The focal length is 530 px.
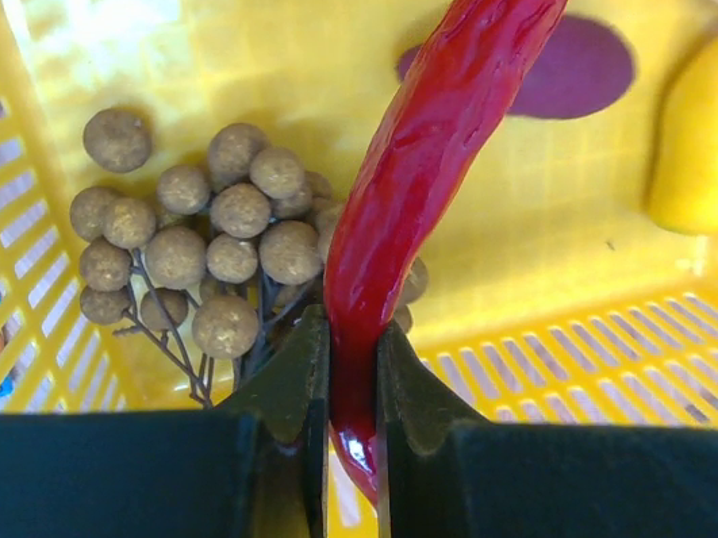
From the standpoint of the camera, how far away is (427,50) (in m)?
0.119

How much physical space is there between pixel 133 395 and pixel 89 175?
124 millimetres

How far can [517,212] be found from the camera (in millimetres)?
308

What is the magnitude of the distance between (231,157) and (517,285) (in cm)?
20.0

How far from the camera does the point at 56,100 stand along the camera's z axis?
226 millimetres

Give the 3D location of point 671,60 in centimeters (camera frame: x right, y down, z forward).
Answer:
(17.3, -11.6, 28.8)

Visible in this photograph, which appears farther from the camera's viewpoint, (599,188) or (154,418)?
(599,188)

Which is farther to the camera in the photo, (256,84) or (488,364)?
(488,364)

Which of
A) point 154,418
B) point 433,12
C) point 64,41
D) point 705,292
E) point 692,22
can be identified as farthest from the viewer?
point 705,292

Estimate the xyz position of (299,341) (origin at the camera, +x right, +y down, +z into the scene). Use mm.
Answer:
(-13, 16, 118)

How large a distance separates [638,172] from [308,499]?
1.024 feet

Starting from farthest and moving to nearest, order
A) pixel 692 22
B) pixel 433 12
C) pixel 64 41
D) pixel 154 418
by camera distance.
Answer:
pixel 692 22 > pixel 433 12 > pixel 64 41 > pixel 154 418

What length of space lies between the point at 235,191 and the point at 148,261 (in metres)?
0.049

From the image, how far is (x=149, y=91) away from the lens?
0.233m

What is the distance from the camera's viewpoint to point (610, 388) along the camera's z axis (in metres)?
0.292

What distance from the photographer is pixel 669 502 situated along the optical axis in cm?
3.1

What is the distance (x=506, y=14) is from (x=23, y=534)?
4.71 inches

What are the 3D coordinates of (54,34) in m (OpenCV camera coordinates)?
(-0.126, -0.097, 0.215)

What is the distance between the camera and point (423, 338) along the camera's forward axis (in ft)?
1.092

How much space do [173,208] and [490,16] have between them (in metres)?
0.156

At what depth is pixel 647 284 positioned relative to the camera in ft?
1.179

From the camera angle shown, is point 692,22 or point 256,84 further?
point 692,22

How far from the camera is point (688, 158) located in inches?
10.96
